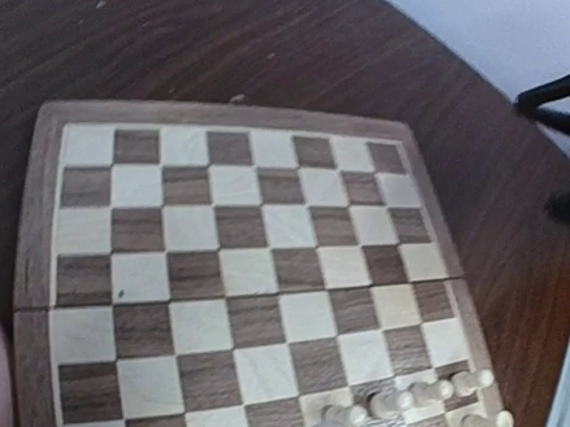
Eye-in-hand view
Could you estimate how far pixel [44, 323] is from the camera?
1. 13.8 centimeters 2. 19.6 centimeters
2
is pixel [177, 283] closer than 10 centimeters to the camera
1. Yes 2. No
2
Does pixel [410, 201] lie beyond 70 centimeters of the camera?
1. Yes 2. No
2
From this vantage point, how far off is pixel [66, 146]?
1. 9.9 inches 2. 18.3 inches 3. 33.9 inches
1
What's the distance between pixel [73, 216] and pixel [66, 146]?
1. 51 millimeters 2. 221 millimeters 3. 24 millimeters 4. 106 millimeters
1
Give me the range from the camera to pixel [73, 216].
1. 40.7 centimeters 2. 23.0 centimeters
2
